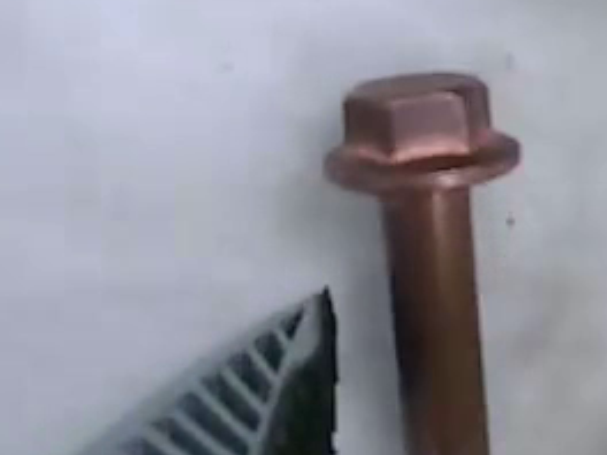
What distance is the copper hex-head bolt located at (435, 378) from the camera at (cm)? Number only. 12.8
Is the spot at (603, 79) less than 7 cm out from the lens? no
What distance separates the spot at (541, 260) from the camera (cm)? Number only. 14.0
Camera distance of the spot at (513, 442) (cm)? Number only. 14.6
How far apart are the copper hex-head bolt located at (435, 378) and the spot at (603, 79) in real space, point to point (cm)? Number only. 4.6
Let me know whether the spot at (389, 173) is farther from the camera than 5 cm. yes
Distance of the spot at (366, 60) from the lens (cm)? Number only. 13.4
